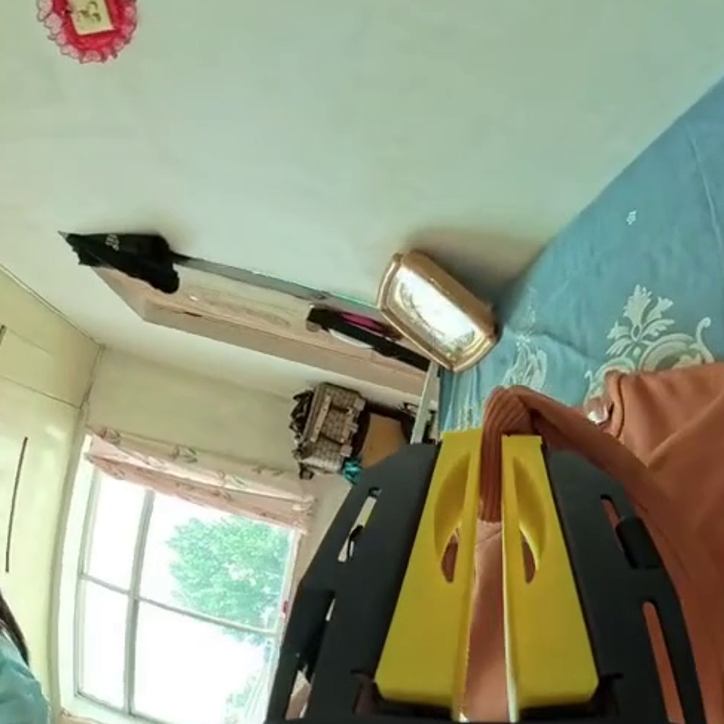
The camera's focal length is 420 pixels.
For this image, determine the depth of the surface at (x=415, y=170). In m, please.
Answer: approximately 0.87 meters
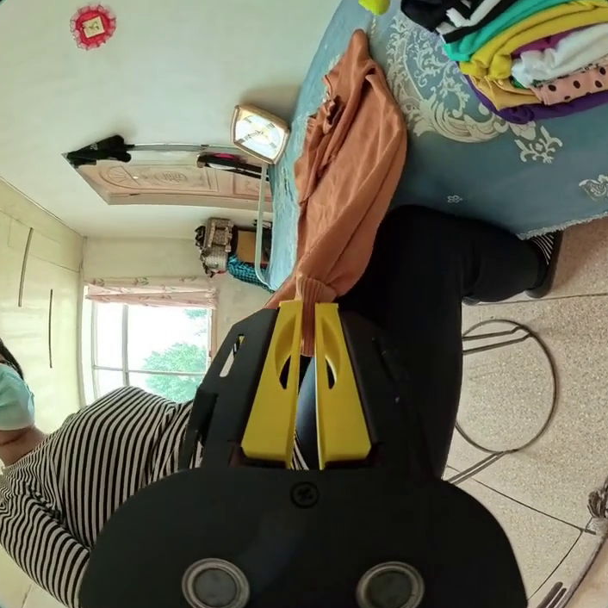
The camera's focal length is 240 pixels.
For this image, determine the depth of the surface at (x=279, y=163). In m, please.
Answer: approximately 1.48 meters
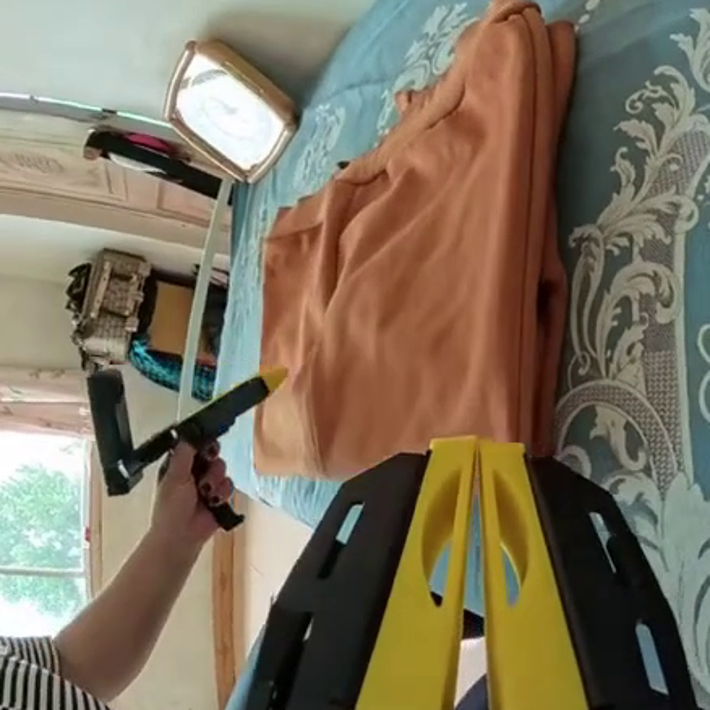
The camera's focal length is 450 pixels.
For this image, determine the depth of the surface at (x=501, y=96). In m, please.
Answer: approximately 0.30 meters
